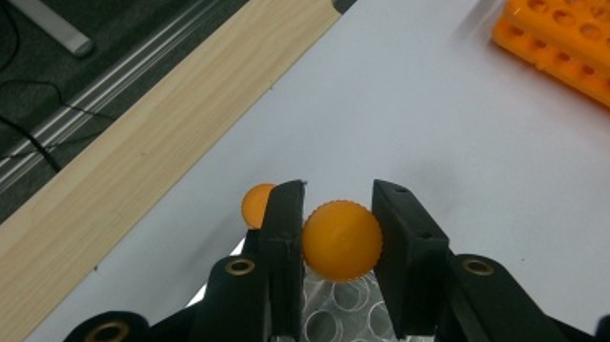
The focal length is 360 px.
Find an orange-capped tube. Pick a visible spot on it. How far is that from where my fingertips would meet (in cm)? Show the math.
Where the fingertips would meet: pixel (335, 210), depth: about 11.4 cm
Orange-capped tube: pixel (340, 240), depth: about 8.4 cm
Forward = object depth - fingertip depth = 8.4 - 11.4 = -3.0 cm
Right of the fingertips: about -0.1 cm
Down from the fingertips: about 0.5 cm
Distance = sqrt(forward^2 + right^2 + down^2) = sqrt((-3.0)^2 + (-0.1)^2 + 0.5^2) = 3.0 cm
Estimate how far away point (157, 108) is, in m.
0.327
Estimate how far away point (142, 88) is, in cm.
109.0
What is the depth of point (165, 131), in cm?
31.9
